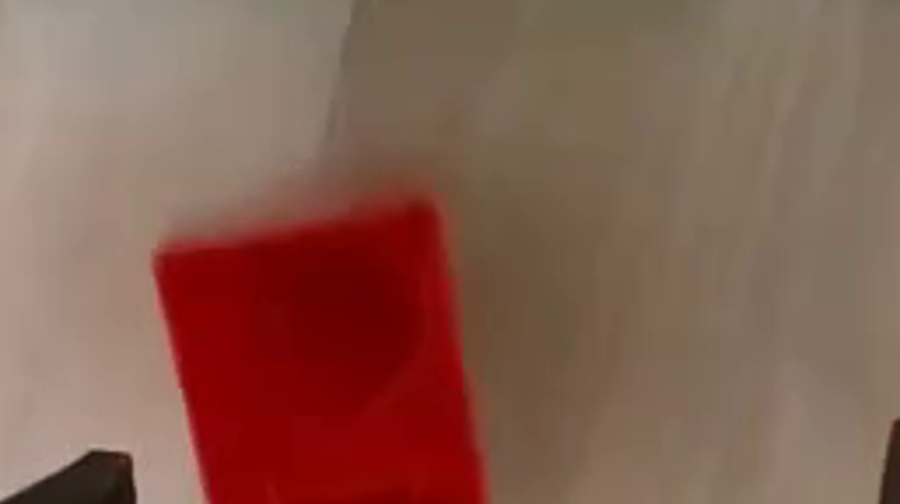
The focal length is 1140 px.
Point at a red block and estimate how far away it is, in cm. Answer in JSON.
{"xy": [313, 306], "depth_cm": 13.3}
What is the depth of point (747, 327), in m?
0.170
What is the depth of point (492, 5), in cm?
15.9
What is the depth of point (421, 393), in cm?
13.4
